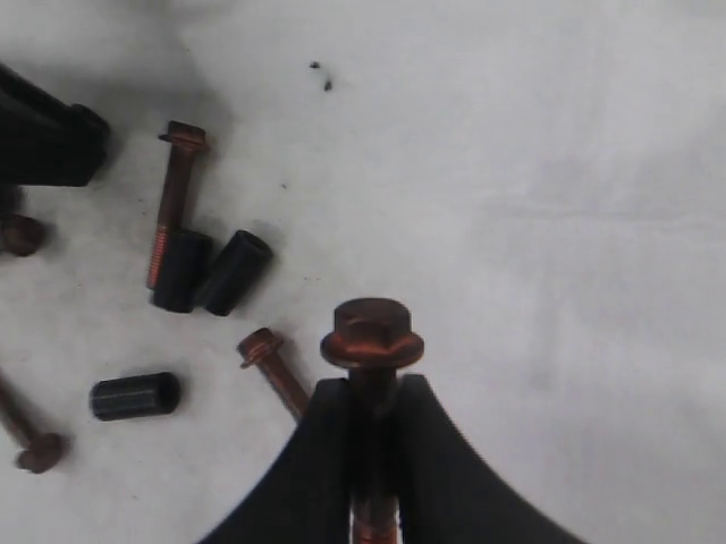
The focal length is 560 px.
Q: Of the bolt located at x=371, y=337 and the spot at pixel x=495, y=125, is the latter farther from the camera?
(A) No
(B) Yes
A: (B)
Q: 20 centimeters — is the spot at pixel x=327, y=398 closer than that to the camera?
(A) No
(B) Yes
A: (B)
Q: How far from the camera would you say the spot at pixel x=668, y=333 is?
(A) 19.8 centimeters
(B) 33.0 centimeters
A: (A)
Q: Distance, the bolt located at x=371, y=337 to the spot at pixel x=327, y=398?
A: 1.8 centimeters.
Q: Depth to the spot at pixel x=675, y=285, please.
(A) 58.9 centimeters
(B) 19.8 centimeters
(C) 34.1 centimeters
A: (B)
